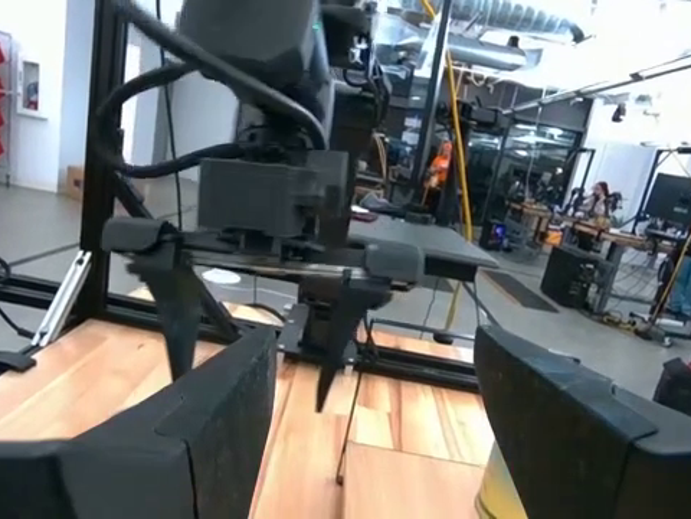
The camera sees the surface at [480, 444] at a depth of 0.60 metres.
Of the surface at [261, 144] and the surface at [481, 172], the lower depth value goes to the surface at [261, 144].
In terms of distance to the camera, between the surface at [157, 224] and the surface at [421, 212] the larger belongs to the surface at [421, 212].
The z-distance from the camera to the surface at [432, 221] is 1.45 metres.
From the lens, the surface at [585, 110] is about 4.78 metres away.
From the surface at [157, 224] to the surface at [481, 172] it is 4.95 metres.
